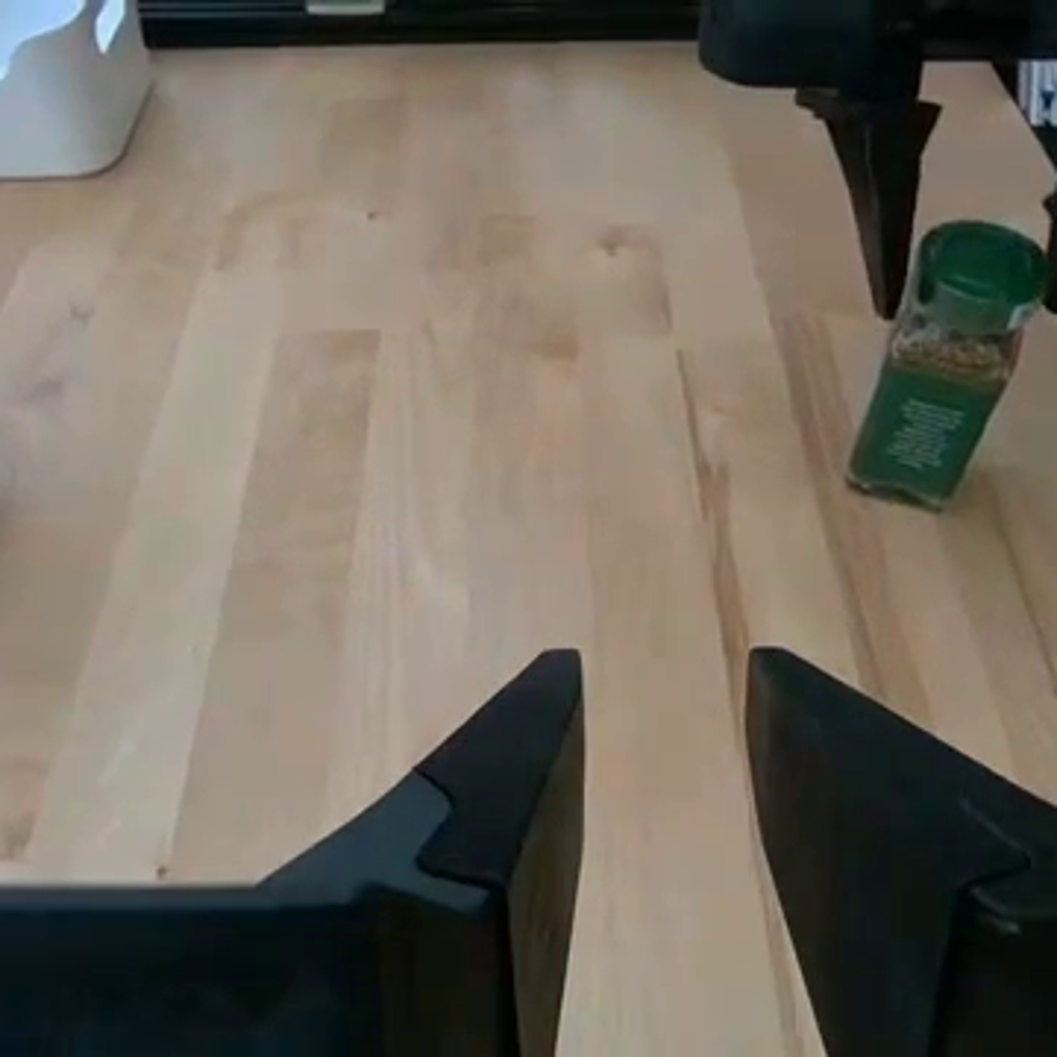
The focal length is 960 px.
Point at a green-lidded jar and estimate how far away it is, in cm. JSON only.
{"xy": [976, 295], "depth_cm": 31.1}
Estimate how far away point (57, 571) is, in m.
0.368
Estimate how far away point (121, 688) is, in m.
0.337
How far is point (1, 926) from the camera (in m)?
0.034
